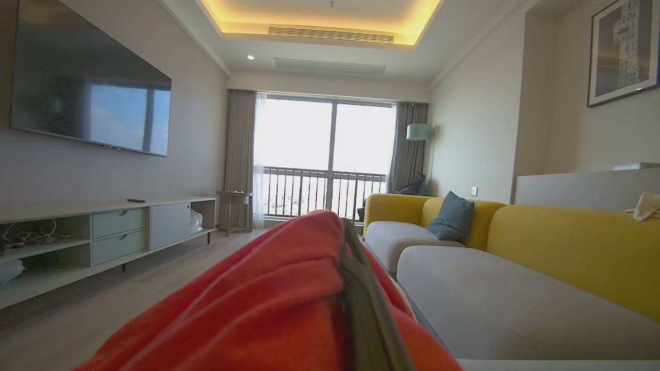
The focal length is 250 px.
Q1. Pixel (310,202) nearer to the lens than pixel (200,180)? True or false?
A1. False

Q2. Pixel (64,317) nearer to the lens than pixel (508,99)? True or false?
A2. True

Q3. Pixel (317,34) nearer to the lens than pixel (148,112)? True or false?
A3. False

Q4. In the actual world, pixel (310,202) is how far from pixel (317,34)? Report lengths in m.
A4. 2.14m

